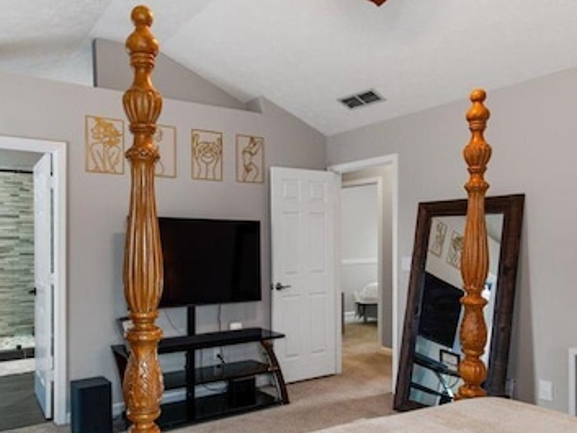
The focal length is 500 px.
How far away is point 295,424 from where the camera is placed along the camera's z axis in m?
3.73

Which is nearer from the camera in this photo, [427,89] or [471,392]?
[471,392]

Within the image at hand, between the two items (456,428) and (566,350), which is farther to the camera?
(566,350)

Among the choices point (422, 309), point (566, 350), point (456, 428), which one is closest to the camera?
point (456, 428)

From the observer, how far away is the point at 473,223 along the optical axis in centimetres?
251

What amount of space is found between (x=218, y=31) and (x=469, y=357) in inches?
118

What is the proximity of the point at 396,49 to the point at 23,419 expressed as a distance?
4027 mm

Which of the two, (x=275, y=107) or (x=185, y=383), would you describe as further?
(x=275, y=107)

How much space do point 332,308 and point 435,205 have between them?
155 centimetres

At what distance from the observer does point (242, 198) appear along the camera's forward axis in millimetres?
4721

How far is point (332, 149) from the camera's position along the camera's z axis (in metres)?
5.29

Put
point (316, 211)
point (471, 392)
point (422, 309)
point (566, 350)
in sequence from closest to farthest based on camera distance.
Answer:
point (471, 392), point (566, 350), point (422, 309), point (316, 211)

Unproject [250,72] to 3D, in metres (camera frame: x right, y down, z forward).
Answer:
(-0.36, -1.30, 4.52)

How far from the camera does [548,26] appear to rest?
3.26 metres

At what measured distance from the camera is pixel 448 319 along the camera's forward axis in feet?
13.3

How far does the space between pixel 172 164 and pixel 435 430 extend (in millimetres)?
3189

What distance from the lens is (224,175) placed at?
461 centimetres

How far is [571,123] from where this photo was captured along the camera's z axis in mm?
3569

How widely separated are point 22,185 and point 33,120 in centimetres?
250

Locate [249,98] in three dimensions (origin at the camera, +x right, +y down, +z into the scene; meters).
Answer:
(-0.41, -1.18, 4.98)

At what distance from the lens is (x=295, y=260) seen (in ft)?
16.1

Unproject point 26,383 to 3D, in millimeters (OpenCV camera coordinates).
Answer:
(-2597, 1652, 4591)

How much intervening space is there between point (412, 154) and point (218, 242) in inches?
73.9
